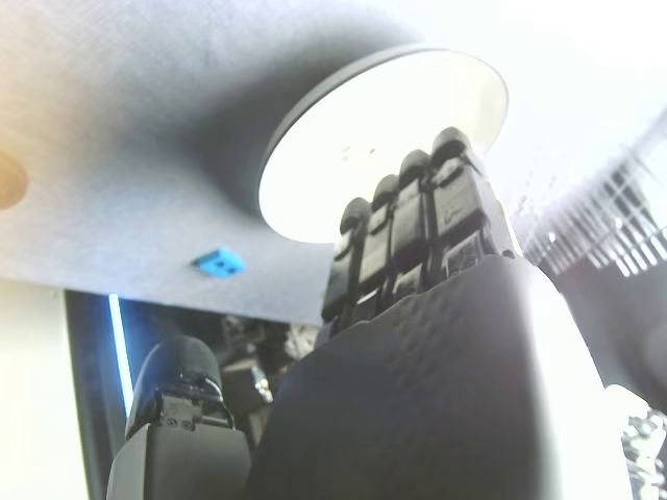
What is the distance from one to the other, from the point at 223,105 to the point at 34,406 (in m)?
0.455

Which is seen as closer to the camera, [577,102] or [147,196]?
[147,196]

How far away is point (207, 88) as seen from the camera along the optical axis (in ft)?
0.555

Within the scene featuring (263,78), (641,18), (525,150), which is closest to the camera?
(263,78)

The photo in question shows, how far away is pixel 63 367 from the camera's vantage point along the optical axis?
1.449ft

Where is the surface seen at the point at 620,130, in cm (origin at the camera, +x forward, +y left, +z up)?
(41.9, -32.7, 16.8)

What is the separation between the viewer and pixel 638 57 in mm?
295

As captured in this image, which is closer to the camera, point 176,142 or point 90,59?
point 90,59

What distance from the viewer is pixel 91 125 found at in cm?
16.2

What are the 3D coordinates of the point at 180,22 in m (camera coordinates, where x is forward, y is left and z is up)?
(0.139, 0.072, 0.100)

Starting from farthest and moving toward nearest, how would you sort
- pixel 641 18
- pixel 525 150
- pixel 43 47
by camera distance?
pixel 525 150 > pixel 641 18 > pixel 43 47

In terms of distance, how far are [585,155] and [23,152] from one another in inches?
21.71

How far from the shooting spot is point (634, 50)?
11.12 inches

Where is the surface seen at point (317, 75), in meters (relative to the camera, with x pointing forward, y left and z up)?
(0.187, 0.022, 0.104)

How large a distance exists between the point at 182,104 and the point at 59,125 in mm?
55

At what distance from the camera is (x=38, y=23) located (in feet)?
0.393

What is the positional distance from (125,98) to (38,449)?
443 mm

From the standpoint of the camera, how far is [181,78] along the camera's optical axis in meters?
0.160

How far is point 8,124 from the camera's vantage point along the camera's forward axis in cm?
14.6

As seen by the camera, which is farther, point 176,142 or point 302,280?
point 302,280

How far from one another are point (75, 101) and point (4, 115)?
2.8 centimetres

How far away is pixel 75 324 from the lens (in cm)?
48.4

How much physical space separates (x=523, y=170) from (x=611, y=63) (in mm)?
140
